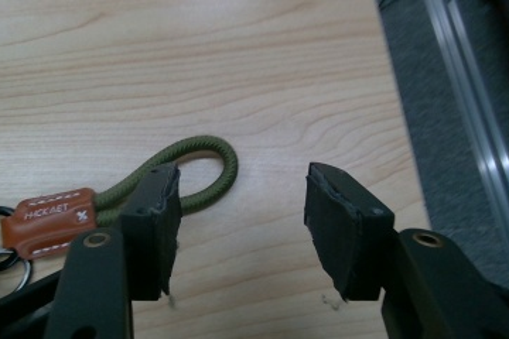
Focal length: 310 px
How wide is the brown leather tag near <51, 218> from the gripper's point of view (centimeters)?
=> 2.3 centimeters
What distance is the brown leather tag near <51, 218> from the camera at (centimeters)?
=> 12.4 centimeters
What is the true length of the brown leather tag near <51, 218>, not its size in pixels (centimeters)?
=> 3.8 centimeters
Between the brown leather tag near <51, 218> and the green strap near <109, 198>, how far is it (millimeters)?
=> 24 millimeters
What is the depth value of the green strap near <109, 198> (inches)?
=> 5.2 inches
